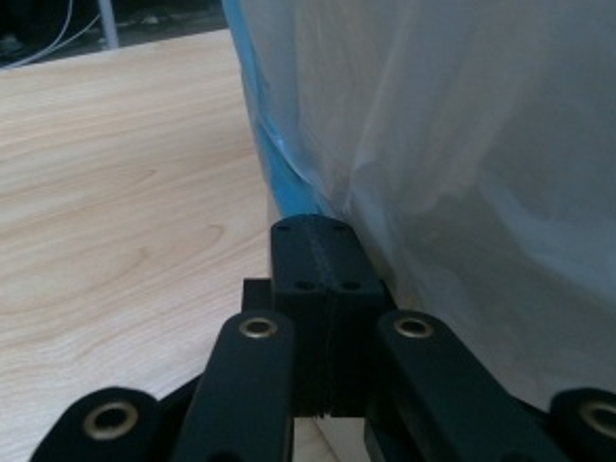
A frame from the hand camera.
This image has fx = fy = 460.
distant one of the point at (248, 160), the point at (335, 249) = The point at (248, 160)
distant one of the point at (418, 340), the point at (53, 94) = The point at (53, 94)
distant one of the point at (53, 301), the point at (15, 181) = The point at (15, 181)
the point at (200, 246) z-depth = 236 millimeters
